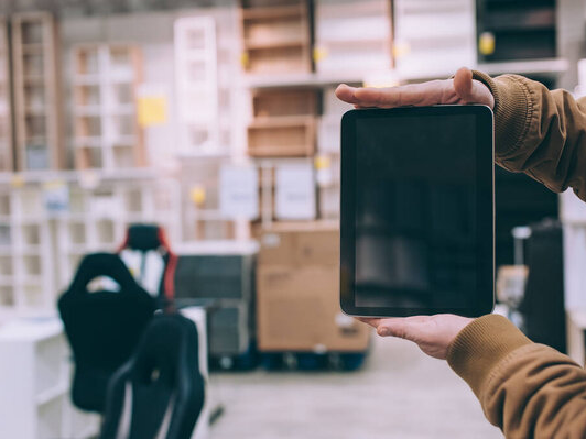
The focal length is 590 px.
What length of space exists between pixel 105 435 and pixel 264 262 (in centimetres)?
299

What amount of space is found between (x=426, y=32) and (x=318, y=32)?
1089mm

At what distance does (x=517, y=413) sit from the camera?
23.4 inches

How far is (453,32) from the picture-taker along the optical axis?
570cm

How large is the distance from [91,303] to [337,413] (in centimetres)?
185

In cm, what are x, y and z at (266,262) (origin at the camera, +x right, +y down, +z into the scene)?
(-22, 35, 482)

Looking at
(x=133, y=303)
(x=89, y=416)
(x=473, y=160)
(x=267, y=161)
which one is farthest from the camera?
(x=267, y=161)

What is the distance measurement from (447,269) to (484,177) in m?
0.12

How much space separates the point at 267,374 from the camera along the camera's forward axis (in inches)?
189

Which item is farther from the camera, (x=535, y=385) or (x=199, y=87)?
(x=199, y=87)

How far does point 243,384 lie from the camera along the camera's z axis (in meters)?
4.53

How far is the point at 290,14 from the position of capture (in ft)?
20.3

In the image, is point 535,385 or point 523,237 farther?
point 523,237

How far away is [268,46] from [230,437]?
413cm

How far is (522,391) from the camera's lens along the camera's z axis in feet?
1.93

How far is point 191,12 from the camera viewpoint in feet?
23.1

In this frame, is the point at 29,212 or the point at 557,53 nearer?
the point at 557,53

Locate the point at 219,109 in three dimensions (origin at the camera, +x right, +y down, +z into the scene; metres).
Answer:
(-0.78, -1.17, 6.29)

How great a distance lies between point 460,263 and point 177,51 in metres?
6.16

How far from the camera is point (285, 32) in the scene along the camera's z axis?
6.24 meters

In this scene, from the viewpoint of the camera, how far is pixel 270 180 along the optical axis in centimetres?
602

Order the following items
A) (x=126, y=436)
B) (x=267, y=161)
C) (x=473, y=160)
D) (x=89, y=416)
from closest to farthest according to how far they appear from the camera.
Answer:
(x=473, y=160), (x=126, y=436), (x=89, y=416), (x=267, y=161)

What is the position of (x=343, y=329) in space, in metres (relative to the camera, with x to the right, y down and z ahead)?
(0.40, 0.87, 4.67)
